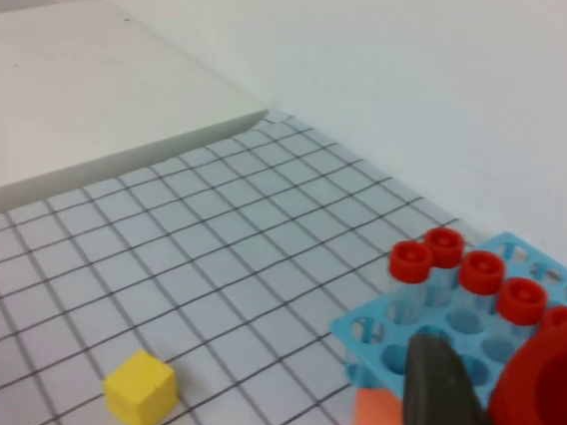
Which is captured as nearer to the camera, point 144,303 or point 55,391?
point 55,391

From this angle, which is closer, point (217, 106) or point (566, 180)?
point (566, 180)

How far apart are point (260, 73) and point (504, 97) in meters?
0.381

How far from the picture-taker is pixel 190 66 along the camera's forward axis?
36.76 inches

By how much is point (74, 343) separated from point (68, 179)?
0.274 meters

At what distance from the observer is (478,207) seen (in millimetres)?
599

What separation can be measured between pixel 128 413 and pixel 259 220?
0.256 m

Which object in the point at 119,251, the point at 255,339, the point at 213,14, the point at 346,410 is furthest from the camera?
the point at 213,14

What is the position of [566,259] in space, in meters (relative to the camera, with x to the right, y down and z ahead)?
(0.247, 0.042, 0.538)

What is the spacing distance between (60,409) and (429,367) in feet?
1.284

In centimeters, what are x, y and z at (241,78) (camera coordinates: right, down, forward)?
(-6.1, -19.5, 87.1)

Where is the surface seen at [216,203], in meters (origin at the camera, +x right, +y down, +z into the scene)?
(-0.071, -0.010, 0.633)

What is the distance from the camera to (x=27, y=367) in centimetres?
45.3

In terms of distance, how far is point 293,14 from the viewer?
725mm

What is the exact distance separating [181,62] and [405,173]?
0.448 metres

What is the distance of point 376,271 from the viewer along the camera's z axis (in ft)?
1.821

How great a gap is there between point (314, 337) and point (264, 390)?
6.6 centimetres

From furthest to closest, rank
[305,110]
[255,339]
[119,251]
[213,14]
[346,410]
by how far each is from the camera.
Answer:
1. [213,14]
2. [305,110]
3. [119,251]
4. [255,339]
5. [346,410]

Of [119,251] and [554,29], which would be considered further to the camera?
[119,251]

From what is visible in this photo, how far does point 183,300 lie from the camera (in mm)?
514

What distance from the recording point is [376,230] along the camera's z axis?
1.980 feet

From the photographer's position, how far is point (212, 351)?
46.1cm

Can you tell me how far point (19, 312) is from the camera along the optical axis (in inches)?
19.63
